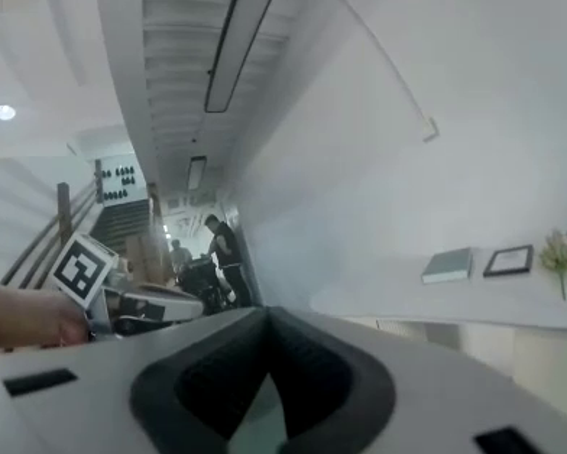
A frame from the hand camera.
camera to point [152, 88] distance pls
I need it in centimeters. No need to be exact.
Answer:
154 cm.
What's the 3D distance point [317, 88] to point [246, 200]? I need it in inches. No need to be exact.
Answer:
79 in.
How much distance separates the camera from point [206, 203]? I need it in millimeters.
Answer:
4974 mm.
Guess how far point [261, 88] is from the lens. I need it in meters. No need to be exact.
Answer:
2.03 m.
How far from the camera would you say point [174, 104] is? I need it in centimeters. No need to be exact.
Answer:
186 cm.
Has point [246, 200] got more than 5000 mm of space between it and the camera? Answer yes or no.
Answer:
No.
